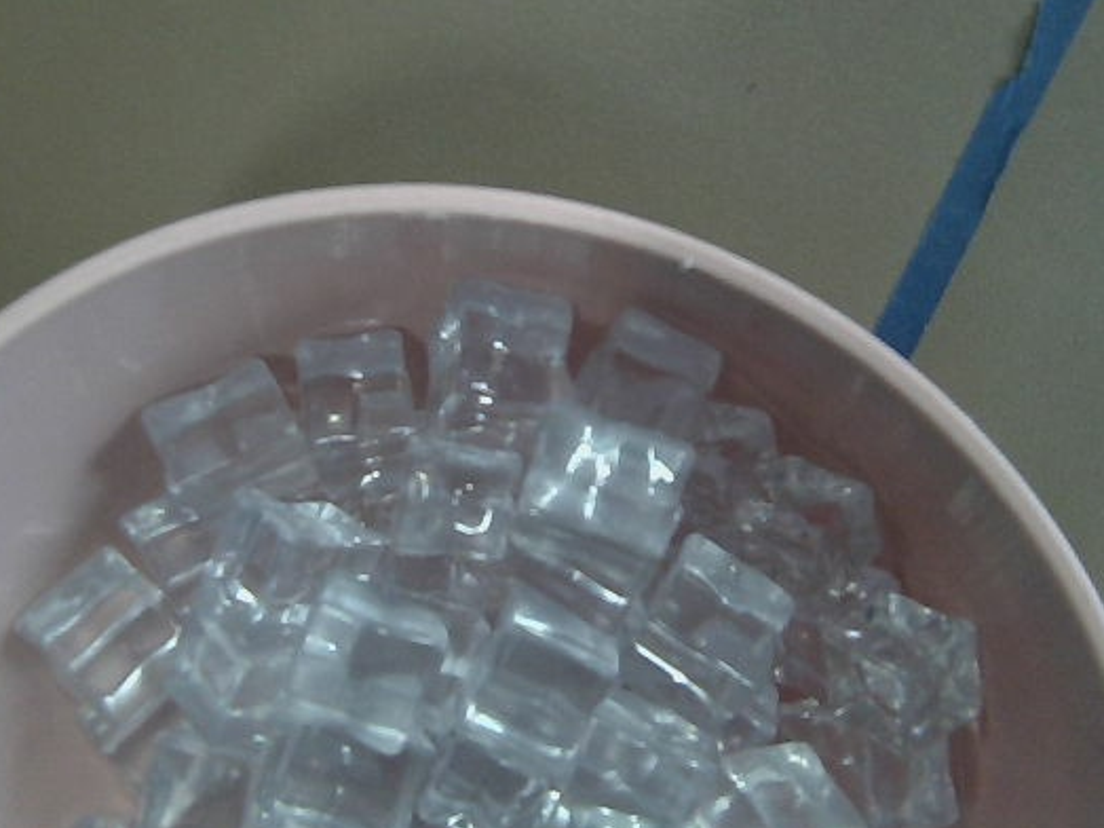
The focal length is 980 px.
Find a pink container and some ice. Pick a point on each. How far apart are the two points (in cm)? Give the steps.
Pink container: pixel (9, 459), depth ~ 15.6 cm
Ice: pixel (104, 634), depth ~ 18.6 cm
Difference across the image ~ 3.5 cm
Depth difference = 18.6 - 15.6 = 3.0 cm
Straight-line distance = sqrt(difference across the image**2 + depth difference**2) = sqrt(3.5**2 + 3.0**2) = 4.6 cm
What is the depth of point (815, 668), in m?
0.171
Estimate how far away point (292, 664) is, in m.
0.175
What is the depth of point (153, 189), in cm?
22.5
